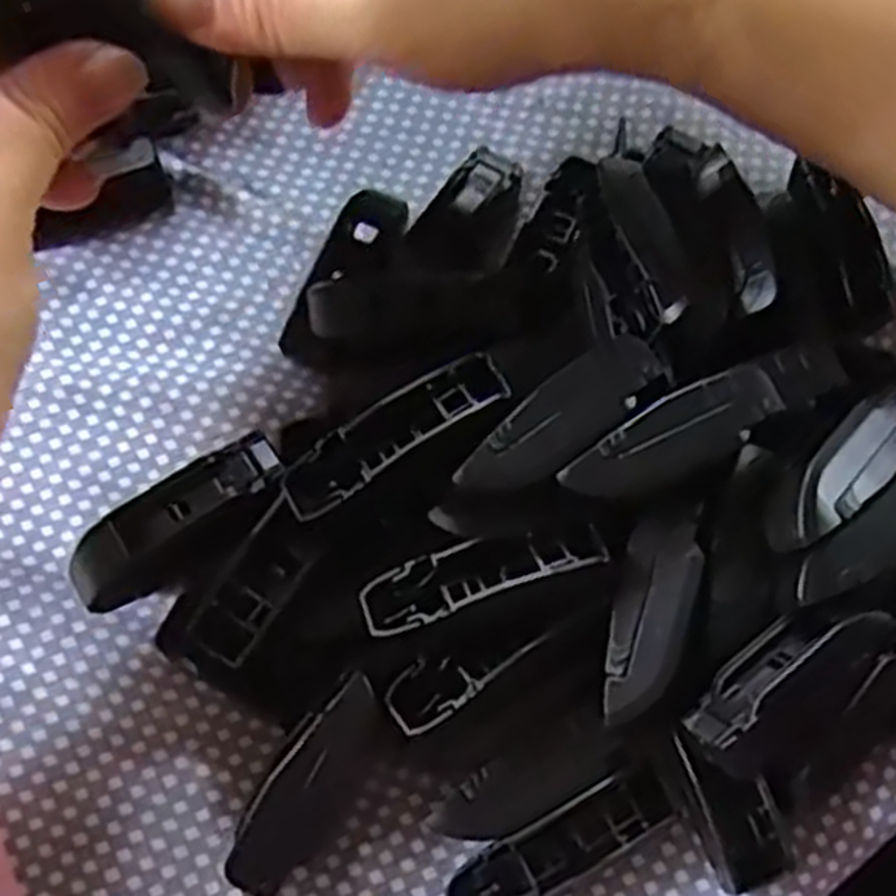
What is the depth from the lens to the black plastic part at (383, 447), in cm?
23.7
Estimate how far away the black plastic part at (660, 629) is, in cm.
23.5
